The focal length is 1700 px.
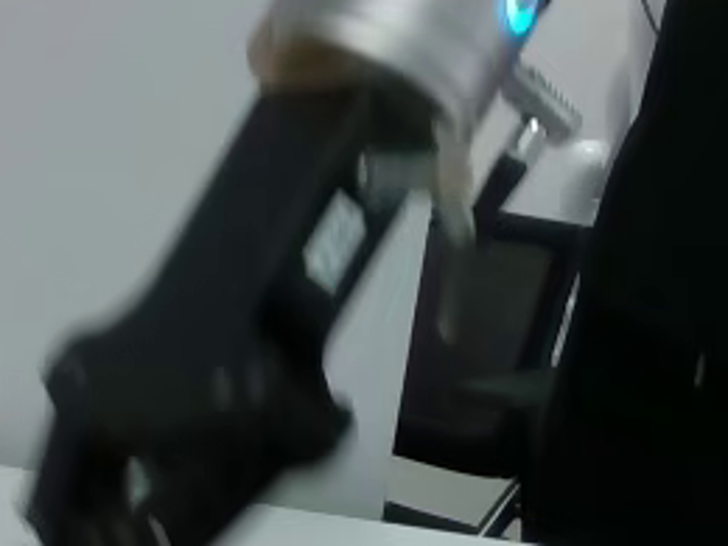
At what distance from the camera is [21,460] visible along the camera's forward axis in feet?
2.861

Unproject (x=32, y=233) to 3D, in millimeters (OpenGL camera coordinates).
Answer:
(-167, 20, -852)

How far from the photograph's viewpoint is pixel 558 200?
7.463 ft

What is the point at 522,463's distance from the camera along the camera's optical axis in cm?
177.7

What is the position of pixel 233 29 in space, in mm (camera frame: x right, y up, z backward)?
(-64, 118, -842)

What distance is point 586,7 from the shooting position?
2360mm

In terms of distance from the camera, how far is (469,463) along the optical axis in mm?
1812

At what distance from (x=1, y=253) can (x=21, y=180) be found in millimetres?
38

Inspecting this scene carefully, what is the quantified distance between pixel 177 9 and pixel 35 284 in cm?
15.4

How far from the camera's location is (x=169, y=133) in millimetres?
848

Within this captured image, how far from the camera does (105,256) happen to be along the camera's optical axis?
2.809 ft

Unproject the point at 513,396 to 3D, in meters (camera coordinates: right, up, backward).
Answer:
(0.149, -0.124, -1.718)

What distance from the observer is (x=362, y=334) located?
2.871 feet

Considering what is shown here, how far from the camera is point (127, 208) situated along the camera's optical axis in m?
0.853
